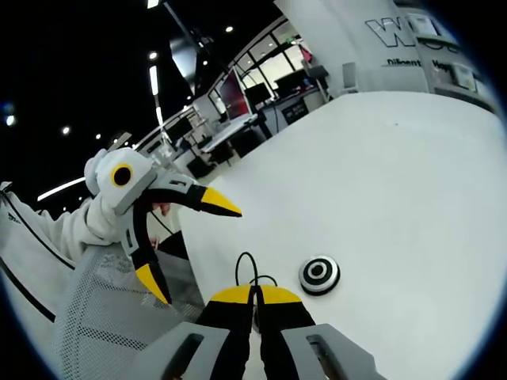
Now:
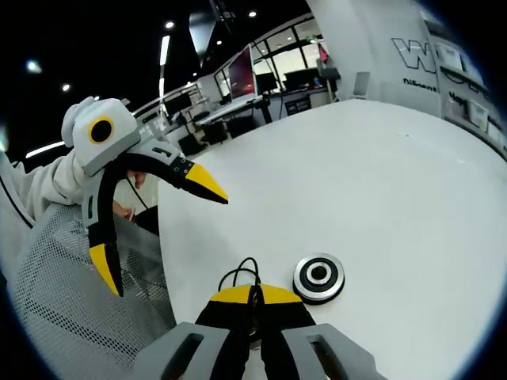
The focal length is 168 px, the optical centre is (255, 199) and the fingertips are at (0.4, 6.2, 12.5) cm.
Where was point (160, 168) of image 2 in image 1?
[179, 197]
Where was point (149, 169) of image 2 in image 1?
[170, 200]
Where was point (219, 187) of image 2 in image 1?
[231, 204]
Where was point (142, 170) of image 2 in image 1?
[165, 201]
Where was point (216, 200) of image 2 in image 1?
[231, 215]
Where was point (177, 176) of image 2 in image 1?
[194, 201]
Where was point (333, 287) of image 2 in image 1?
[329, 279]
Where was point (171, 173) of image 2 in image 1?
[189, 200]
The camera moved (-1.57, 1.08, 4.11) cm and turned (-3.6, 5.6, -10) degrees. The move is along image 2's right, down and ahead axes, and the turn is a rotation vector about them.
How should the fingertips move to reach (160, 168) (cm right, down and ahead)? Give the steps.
Match in image 1: (179, 197)
Lens distortion: too large to triangulate
Depth by eye ≈ 14.9 cm
Right of the camera ≈ -9.7 cm
Down from the camera ≈ -3.2 cm
Offset = (right, down, depth) - fingertips = (-9.7, -3.2, 14.9) - (0.4, 6.2, 12.5) = (-10.1, -9.4, 2.4) cm
Between the fingers? no
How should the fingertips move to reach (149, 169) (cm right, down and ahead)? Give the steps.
Match in image 1: (170, 200)
Lens distortion: too large to triangulate
Depth by eye ≈ 15.2 cm
Right of the camera ≈ -11.4 cm
Down from the camera ≈ -3.2 cm
Offset = (right, down, depth) - fingertips = (-11.4, -3.2, 15.2) - (0.4, 6.2, 12.5) = (-11.8, -9.4, 2.7) cm
Between the fingers? no
